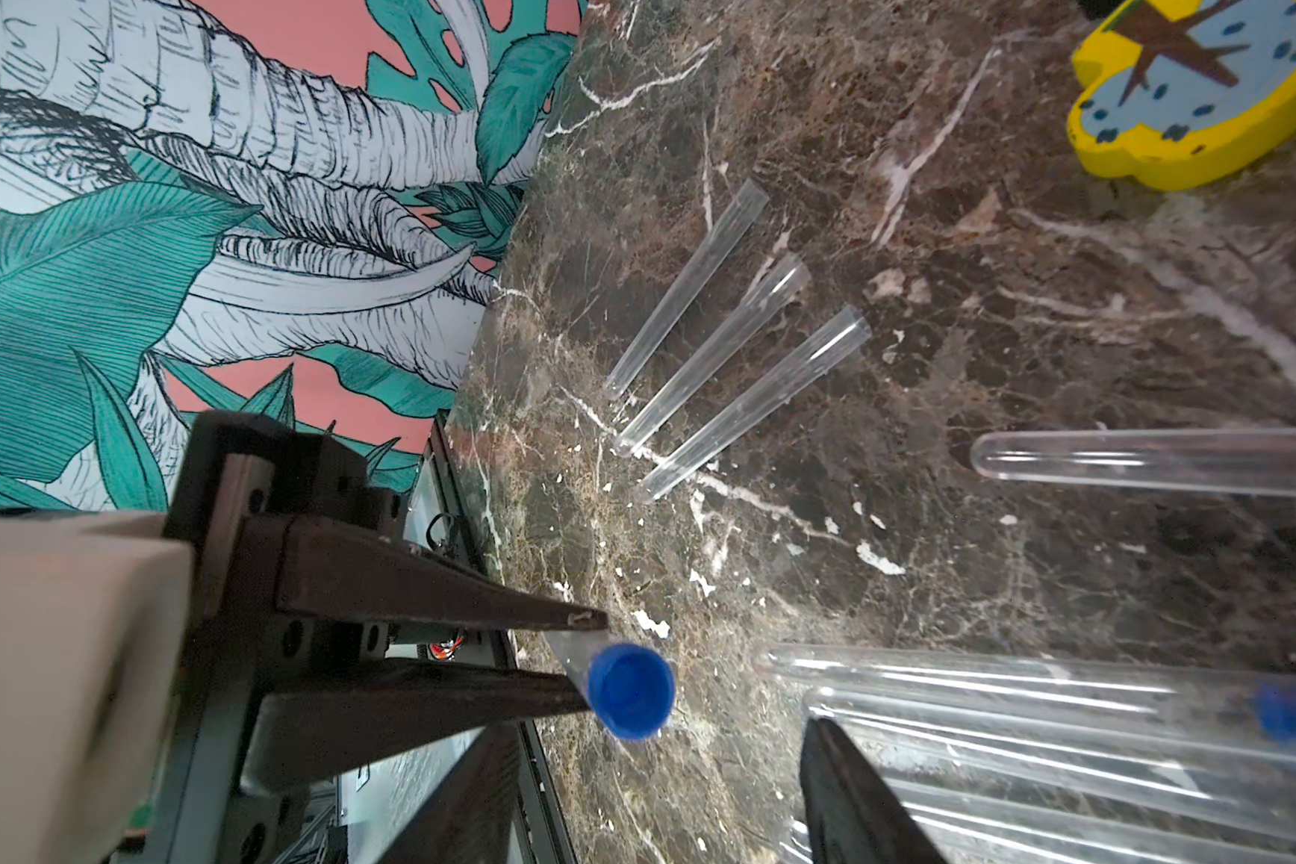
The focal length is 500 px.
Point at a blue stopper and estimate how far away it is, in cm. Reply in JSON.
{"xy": [630, 675], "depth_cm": 9.8}
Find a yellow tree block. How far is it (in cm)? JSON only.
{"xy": [1207, 78], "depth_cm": 12.7}
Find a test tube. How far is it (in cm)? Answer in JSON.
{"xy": [844, 332], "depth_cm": 20.3}
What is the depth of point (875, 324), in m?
0.204
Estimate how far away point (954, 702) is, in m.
0.158
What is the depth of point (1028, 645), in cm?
14.8
